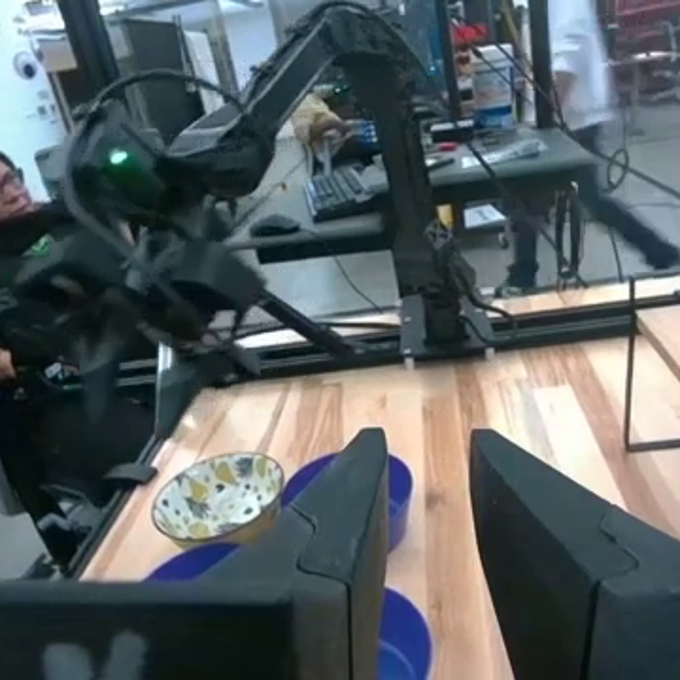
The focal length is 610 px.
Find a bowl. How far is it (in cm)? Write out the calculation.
Location: (218, 503)
Edge pixels: (154, 504), (280, 495)
Apparent size = √((280 - 154)² + (504 - 495)²) = 126 px
Physical size ≈ 11.3 cm
Distance from the camera = focal length × physical size / apparent size = 610 × 11.3 / 126 = 54.7 cm
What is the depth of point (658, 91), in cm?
408.3
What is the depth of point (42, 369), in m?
0.906
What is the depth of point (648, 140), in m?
4.161
